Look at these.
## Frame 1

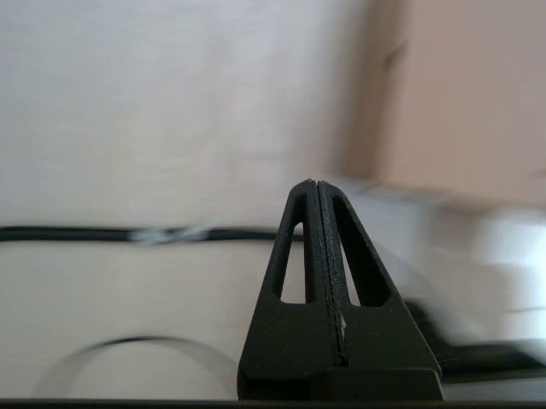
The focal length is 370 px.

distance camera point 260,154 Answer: 0.559 meters
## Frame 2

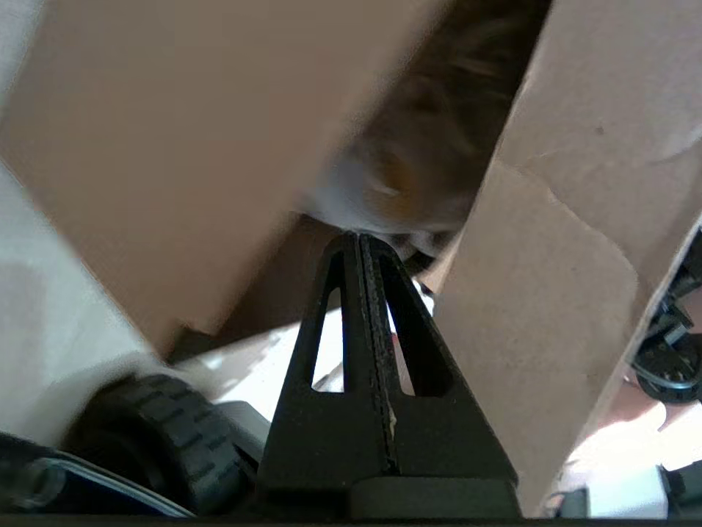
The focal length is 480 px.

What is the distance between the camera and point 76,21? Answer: 0.160 meters
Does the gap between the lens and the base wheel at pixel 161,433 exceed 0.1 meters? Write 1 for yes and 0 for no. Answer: 1
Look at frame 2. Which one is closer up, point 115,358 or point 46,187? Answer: Point 46,187
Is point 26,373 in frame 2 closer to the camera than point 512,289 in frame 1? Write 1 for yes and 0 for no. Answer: 1
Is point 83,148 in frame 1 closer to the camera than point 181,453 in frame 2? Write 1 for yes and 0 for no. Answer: 0
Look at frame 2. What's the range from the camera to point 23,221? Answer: 0.222 meters
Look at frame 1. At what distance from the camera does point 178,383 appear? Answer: 0.598 meters
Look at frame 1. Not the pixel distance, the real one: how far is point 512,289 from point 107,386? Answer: 0.743 meters
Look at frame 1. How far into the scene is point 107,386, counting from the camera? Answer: 0.576 meters
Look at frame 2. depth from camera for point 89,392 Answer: 0.348 meters
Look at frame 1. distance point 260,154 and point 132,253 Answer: 0.239 meters
